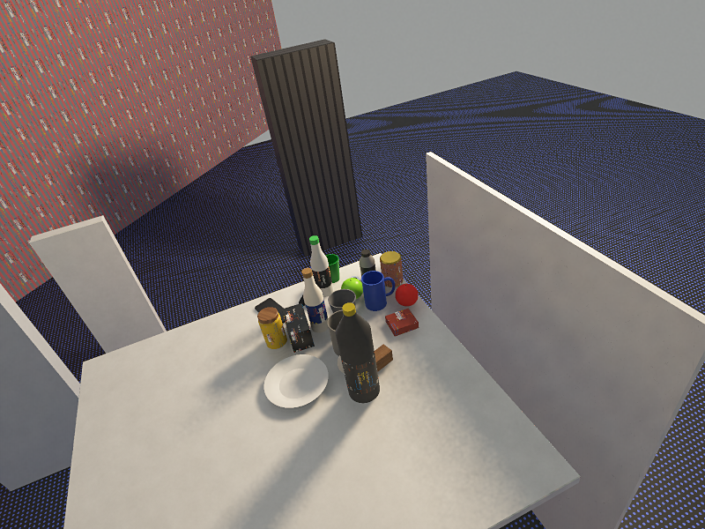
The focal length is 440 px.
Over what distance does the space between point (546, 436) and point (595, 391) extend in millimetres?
388

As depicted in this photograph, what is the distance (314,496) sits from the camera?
39.46 inches

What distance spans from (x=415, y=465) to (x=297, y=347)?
50.3cm

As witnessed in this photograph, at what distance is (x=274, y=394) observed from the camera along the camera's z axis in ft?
4.040

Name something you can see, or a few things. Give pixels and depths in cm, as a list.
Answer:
- plate (296, 381): 126.8 cm
- block (382, 356): 124.9 cm
- jar (271, 328): 132.6 cm
- box (298, 328): 133.6 cm

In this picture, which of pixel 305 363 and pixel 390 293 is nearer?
pixel 305 363

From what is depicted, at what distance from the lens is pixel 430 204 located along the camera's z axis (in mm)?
1683

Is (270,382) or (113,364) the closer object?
(270,382)

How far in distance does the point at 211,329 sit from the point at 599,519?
1.370 m

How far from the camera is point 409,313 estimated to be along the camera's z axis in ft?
4.576

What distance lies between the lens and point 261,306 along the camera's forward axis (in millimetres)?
1548

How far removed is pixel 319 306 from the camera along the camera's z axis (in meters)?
1.356

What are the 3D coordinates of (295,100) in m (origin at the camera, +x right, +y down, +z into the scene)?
(-0.356, -1.028, 2.752)

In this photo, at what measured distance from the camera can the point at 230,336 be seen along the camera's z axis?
1.460m

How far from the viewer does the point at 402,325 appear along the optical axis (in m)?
1.356

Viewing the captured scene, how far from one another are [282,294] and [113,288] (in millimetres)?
1438

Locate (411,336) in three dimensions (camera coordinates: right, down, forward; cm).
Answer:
(18.0, 22.1, 135.3)

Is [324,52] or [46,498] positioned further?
[324,52]
